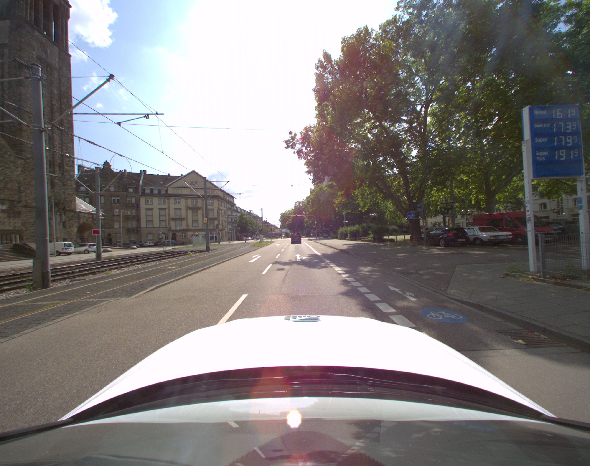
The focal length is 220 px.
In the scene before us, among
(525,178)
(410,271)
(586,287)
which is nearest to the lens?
(586,287)

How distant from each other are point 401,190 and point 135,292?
30658 millimetres

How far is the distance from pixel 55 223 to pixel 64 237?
284cm

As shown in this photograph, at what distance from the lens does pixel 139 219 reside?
66.6 m

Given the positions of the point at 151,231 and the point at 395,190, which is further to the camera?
the point at 151,231

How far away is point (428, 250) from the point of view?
1436 centimetres

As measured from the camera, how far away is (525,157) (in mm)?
5740

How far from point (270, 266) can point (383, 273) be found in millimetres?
5180

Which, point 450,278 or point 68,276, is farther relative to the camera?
point 68,276

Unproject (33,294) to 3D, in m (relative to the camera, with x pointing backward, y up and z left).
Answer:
(-6.35, -1.77, 7.63)

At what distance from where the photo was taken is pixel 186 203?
72385 millimetres

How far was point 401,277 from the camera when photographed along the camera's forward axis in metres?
7.23

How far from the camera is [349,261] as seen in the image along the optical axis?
12.0 meters

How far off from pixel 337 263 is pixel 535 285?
7.06 metres

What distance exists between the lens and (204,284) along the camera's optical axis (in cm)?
677

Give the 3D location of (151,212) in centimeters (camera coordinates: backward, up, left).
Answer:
(-6809, 575, 4553)

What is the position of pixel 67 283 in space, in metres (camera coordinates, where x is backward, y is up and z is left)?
(-8.62, -1.99, 9.07)

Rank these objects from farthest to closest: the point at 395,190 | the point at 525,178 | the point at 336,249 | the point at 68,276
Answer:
the point at 395,190 → the point at 336,249 → the point at 68,276 → the point at 525,178

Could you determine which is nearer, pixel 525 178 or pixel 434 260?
pixel 525 178

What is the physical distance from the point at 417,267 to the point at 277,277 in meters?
5.39

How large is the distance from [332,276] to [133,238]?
255 ft

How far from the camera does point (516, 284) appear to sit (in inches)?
201

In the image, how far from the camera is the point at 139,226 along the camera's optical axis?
66.6 meters
